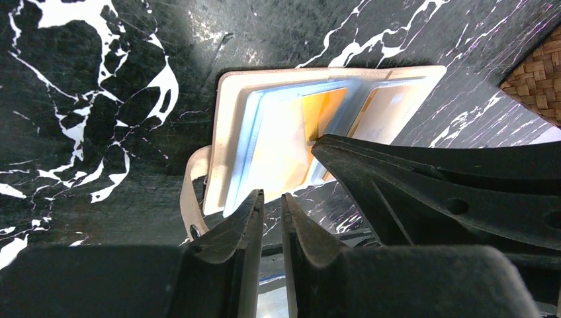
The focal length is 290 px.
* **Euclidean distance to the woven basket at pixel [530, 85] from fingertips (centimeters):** 27.3
